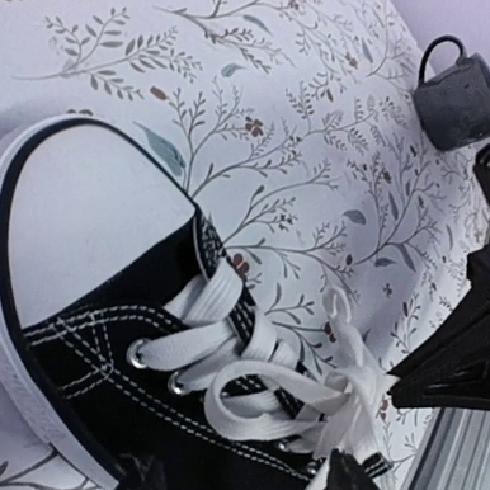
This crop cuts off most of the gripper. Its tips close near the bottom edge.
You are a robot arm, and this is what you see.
Gripper needs to face the sneaker located at (131, 345). What's the shift across and up/down? In centimeters, please.
left by 3.3 and up by 1.2
What's the along-axis gap between the gripper tips and the sneaker located at (131, 345)? In centimeters, please. Digits only.
3.5
Move the end effector until it points at the dark grey mug located at (461, 107) — how far in each direction, sideways and vertical? In centimeters, please.
right by 22.1 and up by 5.6
how far ahead of the gripper tips is the dark grey mug located at (461, 107) along its axis
In centimeters, please. Digits only.
35.6
